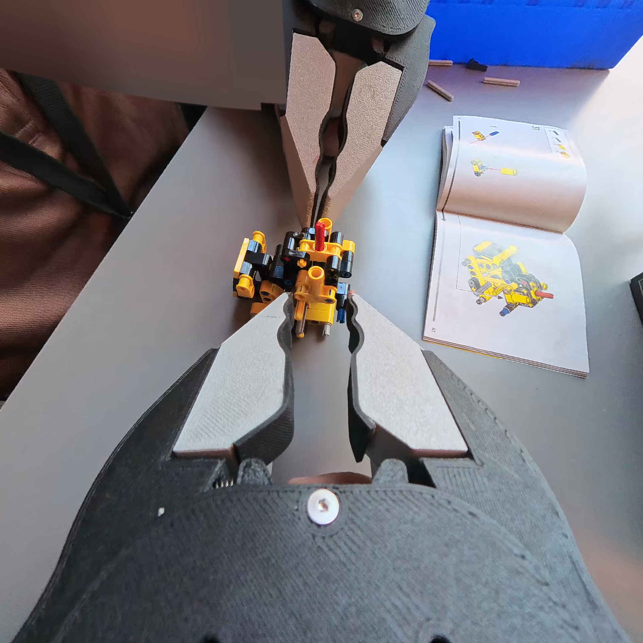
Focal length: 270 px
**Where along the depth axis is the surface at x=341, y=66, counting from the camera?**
16.7cm

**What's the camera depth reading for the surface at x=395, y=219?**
22.3cm

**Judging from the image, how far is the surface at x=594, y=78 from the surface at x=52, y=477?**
62.0cm

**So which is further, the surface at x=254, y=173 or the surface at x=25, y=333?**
the surface at x=254, y=173

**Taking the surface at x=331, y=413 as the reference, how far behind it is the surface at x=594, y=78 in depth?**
16.1cm

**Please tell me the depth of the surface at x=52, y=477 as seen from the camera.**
14.3cm

